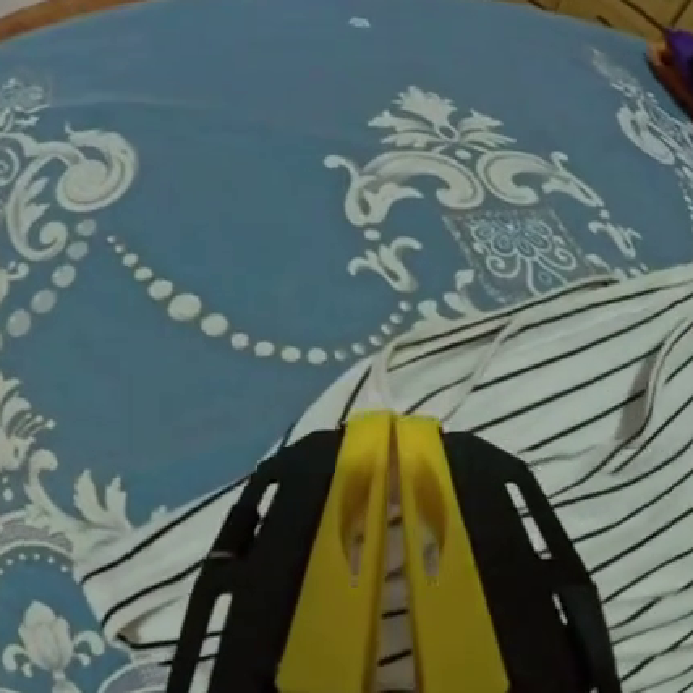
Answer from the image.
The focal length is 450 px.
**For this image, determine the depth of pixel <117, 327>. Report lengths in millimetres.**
Its depth is about 338 millimetres.

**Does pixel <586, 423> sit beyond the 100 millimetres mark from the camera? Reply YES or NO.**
YES.

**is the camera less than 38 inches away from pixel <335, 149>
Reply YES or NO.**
YES.

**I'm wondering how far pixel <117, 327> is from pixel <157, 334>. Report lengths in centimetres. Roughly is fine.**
I'd say 3 centimetres.

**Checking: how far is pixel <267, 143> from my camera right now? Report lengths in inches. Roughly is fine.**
About 18 inches.

